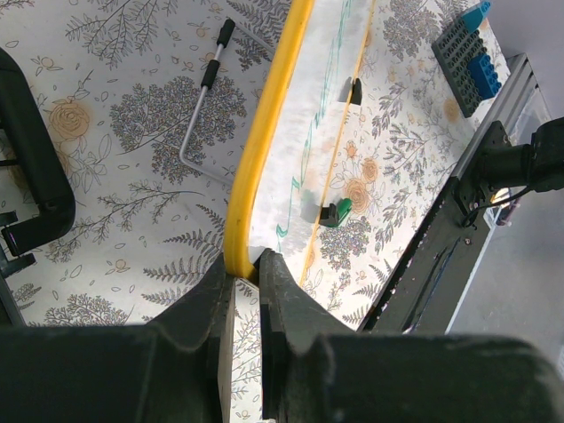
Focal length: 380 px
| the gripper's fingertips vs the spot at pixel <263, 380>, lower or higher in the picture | higher |
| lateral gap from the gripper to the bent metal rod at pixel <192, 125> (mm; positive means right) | -55 |
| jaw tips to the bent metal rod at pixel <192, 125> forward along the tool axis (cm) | 20 |
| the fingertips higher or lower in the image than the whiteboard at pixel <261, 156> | lower |
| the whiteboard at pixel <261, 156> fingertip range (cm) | 6 |
